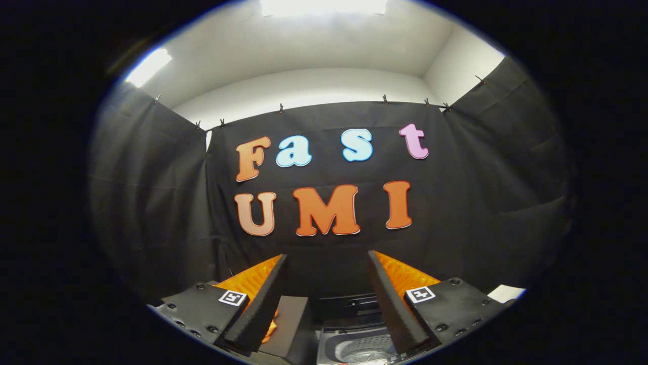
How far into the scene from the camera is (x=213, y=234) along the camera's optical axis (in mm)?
893

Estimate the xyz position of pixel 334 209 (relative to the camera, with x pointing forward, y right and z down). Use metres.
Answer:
(0.939, 0.036, 0.159)

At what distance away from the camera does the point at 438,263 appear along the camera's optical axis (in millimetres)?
797

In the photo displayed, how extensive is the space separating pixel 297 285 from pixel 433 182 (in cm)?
120.0

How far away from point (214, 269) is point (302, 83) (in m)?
2.348

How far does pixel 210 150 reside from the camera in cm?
106.6

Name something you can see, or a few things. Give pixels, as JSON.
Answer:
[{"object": "washing machine", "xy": [362, 347]}]

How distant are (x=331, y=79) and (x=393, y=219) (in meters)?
1.930

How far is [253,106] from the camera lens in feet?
5.090

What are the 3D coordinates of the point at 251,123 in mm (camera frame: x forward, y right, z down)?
(1129, -622, -573)

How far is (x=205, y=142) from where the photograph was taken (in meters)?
1.032

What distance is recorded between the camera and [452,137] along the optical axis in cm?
96.2

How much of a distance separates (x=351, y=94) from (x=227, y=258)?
7.030ft

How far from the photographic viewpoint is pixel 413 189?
3.063ft

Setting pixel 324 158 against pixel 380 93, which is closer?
pixel 324 158

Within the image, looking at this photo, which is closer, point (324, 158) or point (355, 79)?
point (324, 158)

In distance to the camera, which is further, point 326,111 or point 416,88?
point 416,88

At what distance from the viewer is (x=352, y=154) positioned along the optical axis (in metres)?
1.012
